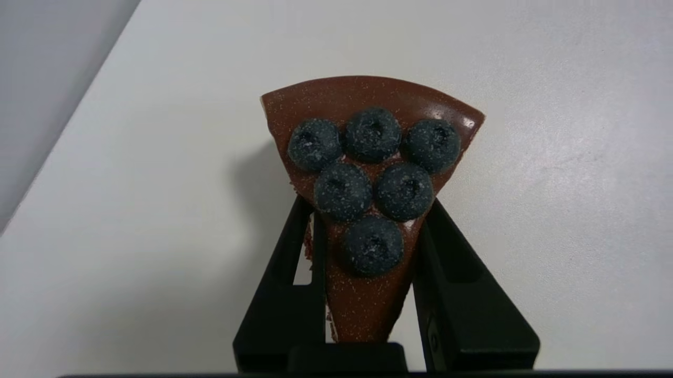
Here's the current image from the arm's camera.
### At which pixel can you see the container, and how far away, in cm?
Not in frame.

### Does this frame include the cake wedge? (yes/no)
Yes.

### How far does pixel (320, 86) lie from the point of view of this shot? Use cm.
9.4

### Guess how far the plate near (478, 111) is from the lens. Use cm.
Not in frame.

